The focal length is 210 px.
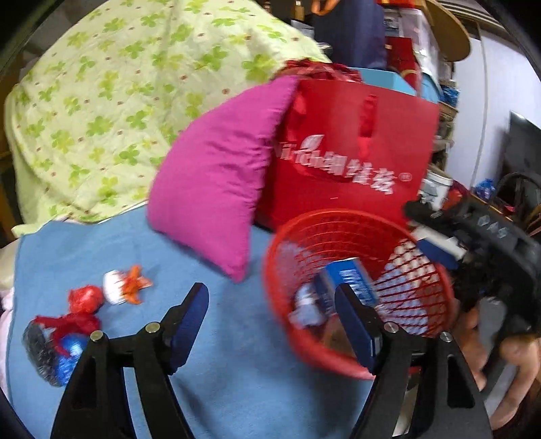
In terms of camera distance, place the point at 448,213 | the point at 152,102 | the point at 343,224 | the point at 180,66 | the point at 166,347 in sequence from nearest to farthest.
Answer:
the point at 166,347 < the point at 448,213 < the point at 343,224 < the point at 180,66 < the point at 152,102

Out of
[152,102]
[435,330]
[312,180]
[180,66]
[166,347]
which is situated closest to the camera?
[166,347]

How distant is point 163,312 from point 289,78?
1.533 ft

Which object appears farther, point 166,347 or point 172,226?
point 172,226

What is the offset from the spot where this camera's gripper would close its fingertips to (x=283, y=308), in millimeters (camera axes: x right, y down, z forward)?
(12, 30, 37)

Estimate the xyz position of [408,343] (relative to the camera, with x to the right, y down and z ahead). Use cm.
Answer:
(5.4, 4.3, 5.8)

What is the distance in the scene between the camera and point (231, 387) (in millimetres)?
208

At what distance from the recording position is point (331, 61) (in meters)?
0.488

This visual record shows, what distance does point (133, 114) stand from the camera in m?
0.651

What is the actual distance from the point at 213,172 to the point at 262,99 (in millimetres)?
163

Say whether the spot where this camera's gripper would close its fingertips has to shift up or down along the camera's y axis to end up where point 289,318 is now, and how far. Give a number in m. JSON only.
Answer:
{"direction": "down", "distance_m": 0.036}

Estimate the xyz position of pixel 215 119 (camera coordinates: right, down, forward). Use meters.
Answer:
(-0.109, -0.226, 0.361)

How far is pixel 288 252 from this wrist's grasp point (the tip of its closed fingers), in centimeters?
13.5

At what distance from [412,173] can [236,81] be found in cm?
55.4

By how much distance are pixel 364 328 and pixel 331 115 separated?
13.05 inches

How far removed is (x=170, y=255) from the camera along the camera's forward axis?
39.9 centimetres

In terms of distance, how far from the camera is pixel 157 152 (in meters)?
0.738

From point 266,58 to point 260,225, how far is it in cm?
47.9

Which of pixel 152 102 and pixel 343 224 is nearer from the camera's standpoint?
pixel 343 224

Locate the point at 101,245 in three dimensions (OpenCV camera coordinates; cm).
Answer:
(-45.9, 3.6, 42.6)

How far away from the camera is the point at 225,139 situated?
33.2 cm

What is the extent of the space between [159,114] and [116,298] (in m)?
0.762

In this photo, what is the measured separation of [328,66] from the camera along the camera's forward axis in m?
0.343

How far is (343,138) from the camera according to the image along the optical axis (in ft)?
0.974

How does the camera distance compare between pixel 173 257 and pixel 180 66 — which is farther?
pixel 180 66

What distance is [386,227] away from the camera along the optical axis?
283 millimetres

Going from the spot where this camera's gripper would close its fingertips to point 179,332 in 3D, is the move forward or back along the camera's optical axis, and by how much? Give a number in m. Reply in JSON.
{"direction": "back", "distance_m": 0.057}
